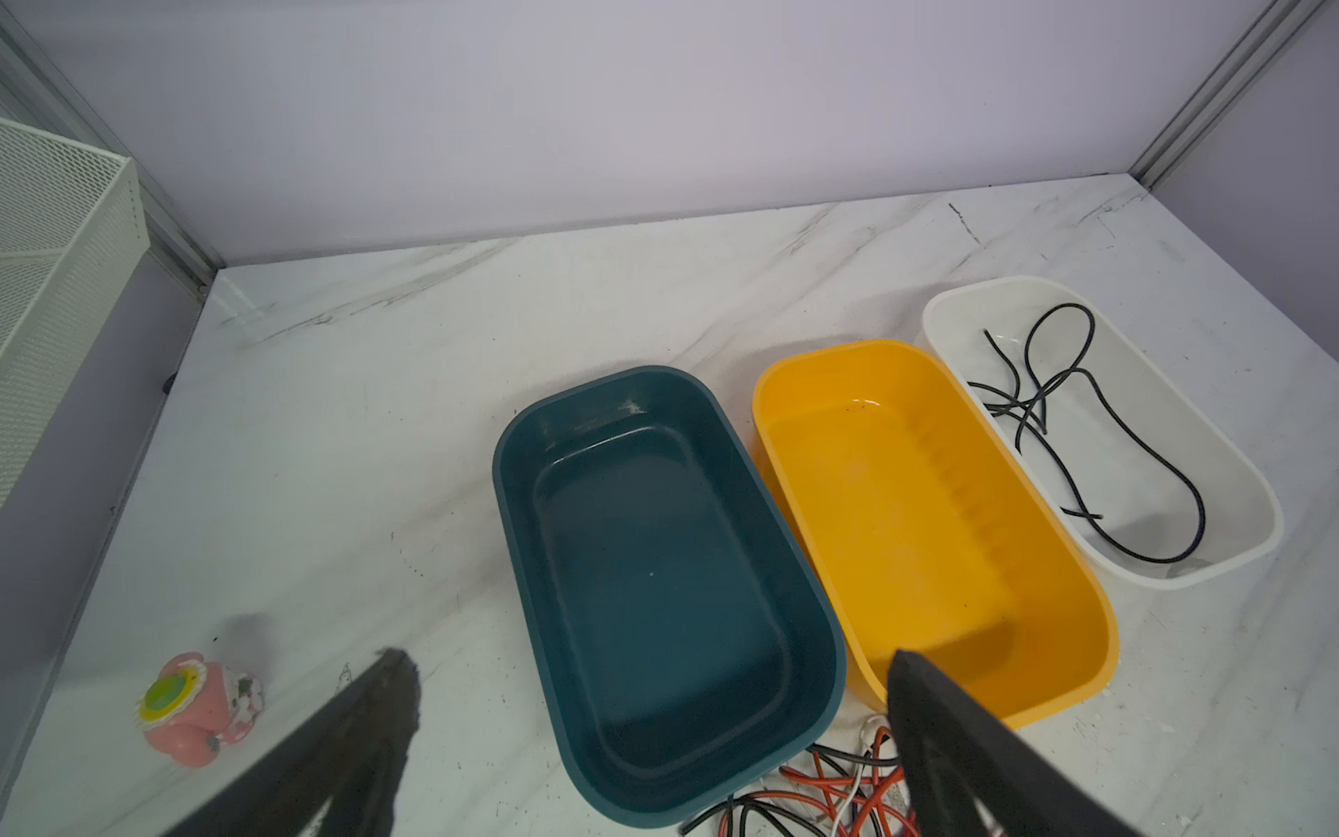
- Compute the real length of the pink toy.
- about 2.3in
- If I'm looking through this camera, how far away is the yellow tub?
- about 13.8in
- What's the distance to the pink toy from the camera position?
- about 10.0in
